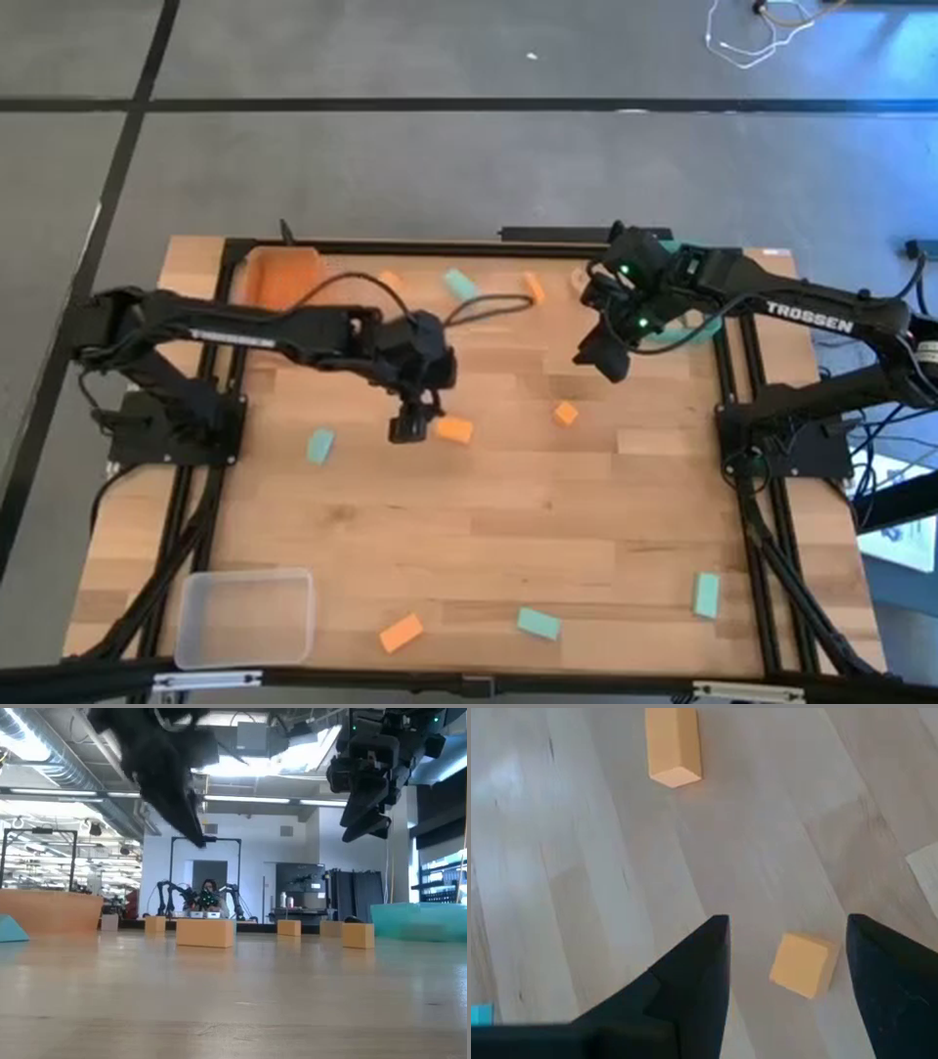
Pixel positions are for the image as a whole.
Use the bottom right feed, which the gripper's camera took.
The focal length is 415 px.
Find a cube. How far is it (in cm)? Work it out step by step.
Pixel: (802, 962)
Opposite edges: (775, 955), (832, 974)
Apparent span = √((832 − 775)² + (974 − 955)²) = 60 px
Real span ≈ 3.6 cm
Depth = focal length × real span ÷ apparent span = 415 × 3.6 ÷ 60 = 24.9 cm
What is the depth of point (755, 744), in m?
0.306
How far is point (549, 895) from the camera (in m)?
0.375
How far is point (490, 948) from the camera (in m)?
0.400
